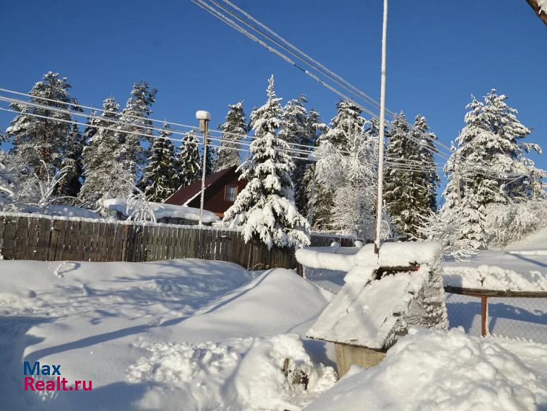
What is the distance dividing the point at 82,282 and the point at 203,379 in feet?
23.5

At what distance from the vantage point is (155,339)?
6486mm

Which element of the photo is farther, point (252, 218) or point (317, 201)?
point (317, 201)

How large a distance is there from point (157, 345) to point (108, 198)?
3142cm

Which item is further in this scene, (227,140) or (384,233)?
(384,233)

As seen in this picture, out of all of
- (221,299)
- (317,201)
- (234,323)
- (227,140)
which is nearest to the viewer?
(234,323)

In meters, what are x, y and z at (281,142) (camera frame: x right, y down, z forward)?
(0.38, -3.04, 18.42)

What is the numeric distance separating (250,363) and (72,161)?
4147 centimetres

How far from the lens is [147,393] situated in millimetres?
4826

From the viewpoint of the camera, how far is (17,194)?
17396mm

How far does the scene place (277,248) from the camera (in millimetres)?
18187

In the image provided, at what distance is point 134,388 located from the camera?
16.0ft

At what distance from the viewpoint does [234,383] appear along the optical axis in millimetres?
5419

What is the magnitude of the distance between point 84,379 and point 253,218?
12.5 meters

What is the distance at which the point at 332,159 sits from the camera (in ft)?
101

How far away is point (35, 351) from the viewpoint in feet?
18.1

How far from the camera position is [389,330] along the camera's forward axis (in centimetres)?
503

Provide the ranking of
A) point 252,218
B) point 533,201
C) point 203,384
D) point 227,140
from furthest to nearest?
point 533,201 → point 227,140 → point 252,218 → point 203,384

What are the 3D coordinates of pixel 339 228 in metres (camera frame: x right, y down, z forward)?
(5.76, 2.02, 32.98)

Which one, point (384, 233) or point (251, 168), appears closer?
point (251, 168)

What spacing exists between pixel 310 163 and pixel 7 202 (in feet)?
101

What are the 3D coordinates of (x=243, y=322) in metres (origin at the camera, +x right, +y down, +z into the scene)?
(-0.64, 2.47, 8.03)

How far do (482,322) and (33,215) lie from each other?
12.6 metres
